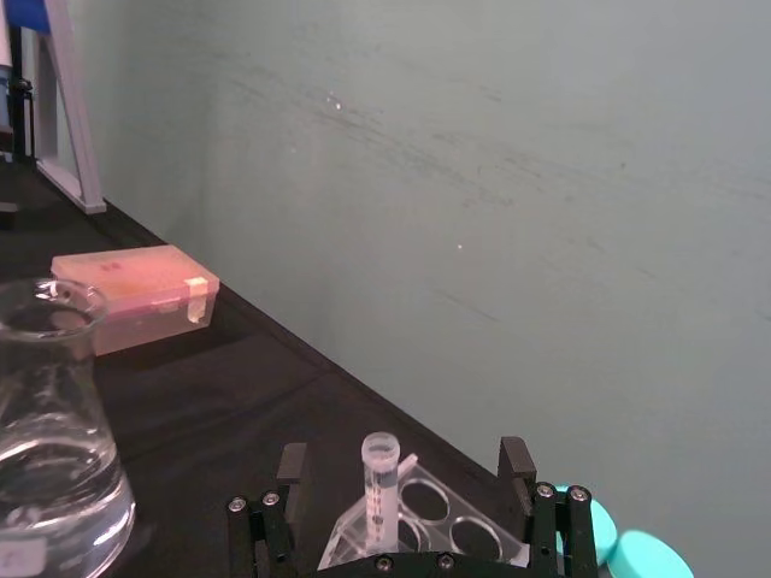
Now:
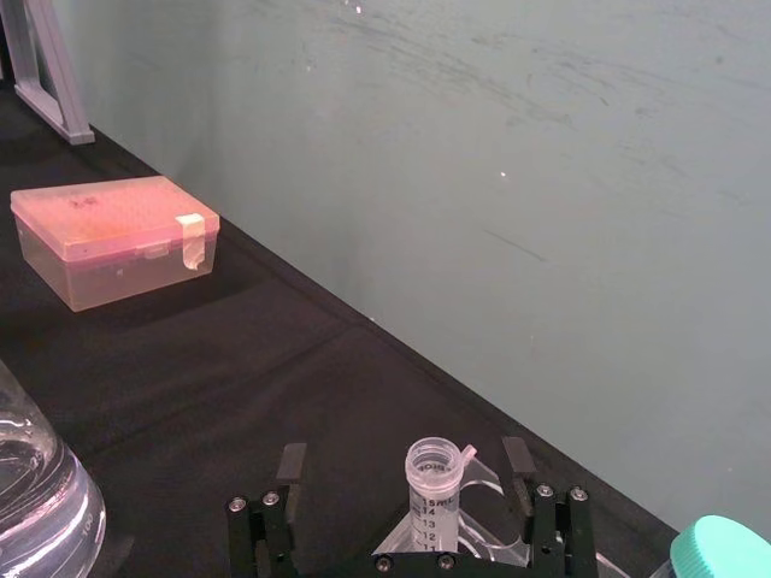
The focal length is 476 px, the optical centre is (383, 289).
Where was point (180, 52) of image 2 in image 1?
[177, 130]
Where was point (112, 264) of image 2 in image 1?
[132, 317]
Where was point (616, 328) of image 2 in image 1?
[558, 381]
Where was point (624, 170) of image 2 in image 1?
[558, 246]
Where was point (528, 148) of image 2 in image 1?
[480, 226]
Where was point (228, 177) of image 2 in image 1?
[214, 241]
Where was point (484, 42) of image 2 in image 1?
[443, 139]
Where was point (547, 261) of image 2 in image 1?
[498, 322]
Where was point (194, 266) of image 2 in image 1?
[196, 320]
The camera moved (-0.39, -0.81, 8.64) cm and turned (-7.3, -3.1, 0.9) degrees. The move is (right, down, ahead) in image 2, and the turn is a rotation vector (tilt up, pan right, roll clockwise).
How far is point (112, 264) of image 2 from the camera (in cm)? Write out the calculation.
Same point in image 1: (132, 317)
Lens distortion: small
Without the rotation = (132, 317) rotated by (7.3, 3.1, -0.9) degrees = (164, 260)
Parallax in x = 164 - 112 = 52 px
Pixels from centre = 164 - 383 = -219 px
Depth = (focal length * move right - pixels from centre * move ahead) / parallax = (476 * (-0.39) - (-219) * 8.64) / 52 = (-185.64 - (-1892.16)) / 52 = 1706.52 / 52 = 32.8 cm
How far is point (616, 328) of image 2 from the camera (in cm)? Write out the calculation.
Same point in image 1: (558, 381)
Lens distortion: small
Without the rotation = (558, 381) rotated by (7.3, 3.1, -0.9) degrees = (586, 318)
Parallax in x = 586 - 616 = -30 px
Pixels from centre = 586 - 383 = 203 px
Depth = (focal length * move right - pixels from centre * move ahead) / parallax = (476 * (-0.39) - 203 * 8.64) / (-30) = (-185.64 - 1753.92) / (-30) = -1939.56 / (-30) = 64.7 cm
